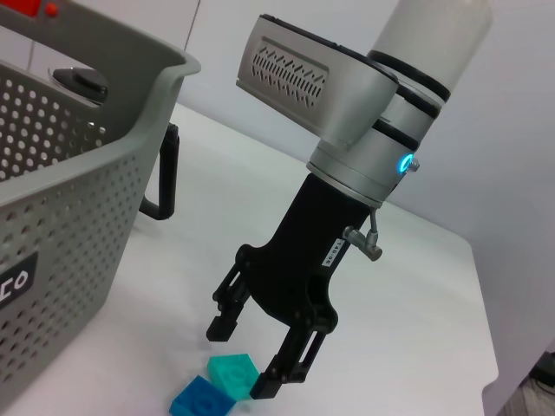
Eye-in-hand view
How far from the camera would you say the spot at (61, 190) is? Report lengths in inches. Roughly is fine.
9 inches

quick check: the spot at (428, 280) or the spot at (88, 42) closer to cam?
the spot at (88, 42)

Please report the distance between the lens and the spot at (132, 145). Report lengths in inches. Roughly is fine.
11 inches

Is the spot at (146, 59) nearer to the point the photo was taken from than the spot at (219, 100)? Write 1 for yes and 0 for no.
1

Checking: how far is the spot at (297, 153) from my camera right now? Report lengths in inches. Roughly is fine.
37 inches

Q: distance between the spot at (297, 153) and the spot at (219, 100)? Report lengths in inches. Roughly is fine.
7 inches

